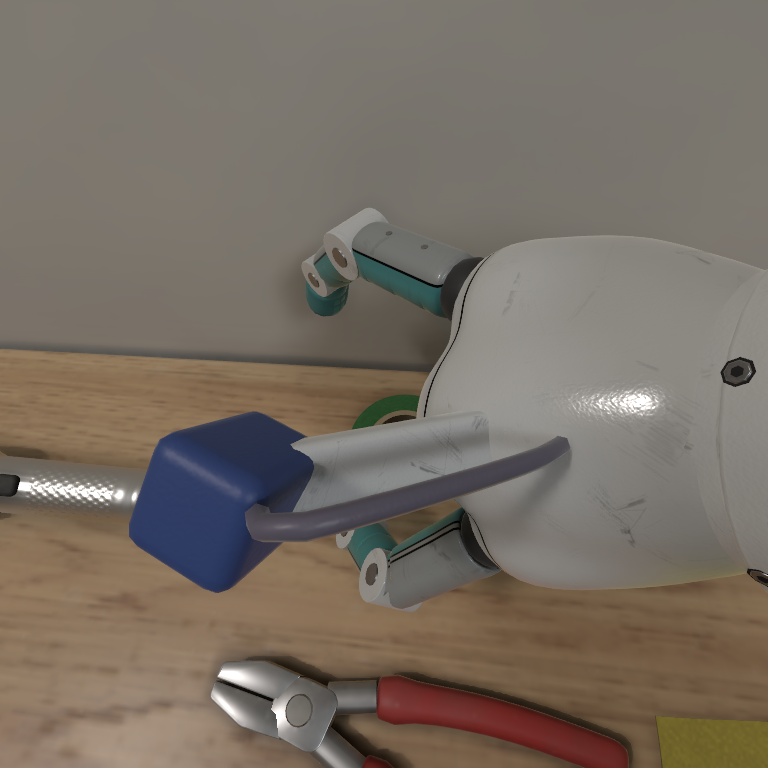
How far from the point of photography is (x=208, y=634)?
22.0 centimetres

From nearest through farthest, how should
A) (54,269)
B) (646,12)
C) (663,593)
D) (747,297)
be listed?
(747,297)
(646,12)
(663,593)
(54,269)

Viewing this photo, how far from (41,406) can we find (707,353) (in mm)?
361

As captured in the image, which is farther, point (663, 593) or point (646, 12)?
point (663, 593)

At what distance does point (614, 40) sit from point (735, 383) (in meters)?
0.138

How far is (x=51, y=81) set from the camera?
0.171 metres

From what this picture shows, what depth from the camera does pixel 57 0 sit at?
14.9 cm

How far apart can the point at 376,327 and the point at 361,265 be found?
0.133 metres

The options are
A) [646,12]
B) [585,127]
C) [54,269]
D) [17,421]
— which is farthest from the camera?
[17,421]

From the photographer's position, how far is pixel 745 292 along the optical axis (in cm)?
7.0

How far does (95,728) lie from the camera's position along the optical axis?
7.98 inches

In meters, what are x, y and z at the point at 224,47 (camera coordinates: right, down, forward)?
(-0.055, -0.116, 0.155)

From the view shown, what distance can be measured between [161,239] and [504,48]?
17.9 centimetres

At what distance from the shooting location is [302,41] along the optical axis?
0.151m

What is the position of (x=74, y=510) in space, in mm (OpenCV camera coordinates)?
(-159, 65, 233)

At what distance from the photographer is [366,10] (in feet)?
0.466

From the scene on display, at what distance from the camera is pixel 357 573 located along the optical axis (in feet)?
0.760

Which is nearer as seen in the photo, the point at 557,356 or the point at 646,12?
the point at 557,356

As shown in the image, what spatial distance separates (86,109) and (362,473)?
0.197m

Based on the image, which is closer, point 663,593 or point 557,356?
point 557,356

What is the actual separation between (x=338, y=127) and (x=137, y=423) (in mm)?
219

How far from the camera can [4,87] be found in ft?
0.573

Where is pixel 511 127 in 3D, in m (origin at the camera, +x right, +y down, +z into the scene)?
(0.047, -0.095, 0.167)
